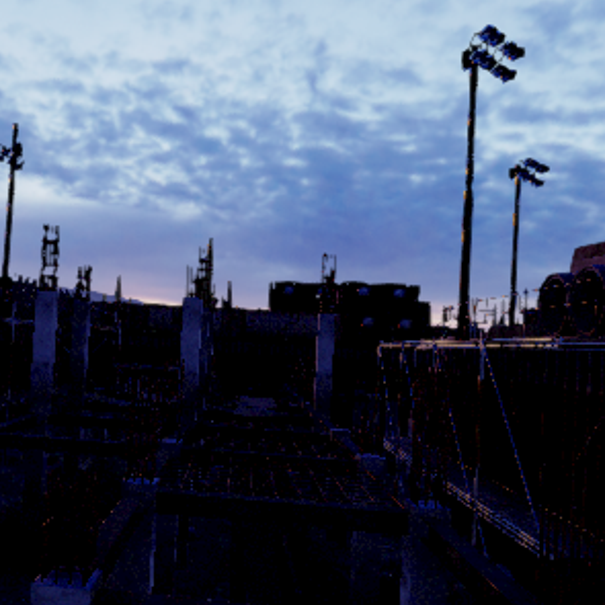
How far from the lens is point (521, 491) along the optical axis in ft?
61.7

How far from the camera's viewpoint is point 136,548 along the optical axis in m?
11.1

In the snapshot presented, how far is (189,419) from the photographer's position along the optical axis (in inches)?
830

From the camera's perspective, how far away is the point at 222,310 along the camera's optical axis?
53.3 m

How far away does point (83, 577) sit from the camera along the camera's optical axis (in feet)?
20.6

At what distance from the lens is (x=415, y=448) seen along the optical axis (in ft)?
39.4

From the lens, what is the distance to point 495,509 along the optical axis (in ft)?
54.5

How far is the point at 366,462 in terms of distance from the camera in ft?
54.3

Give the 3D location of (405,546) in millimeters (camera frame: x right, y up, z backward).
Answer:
(1670, -4299, -11955)

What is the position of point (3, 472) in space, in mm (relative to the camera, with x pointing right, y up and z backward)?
(-12876, -7414, -26071)

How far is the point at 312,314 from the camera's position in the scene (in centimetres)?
5404
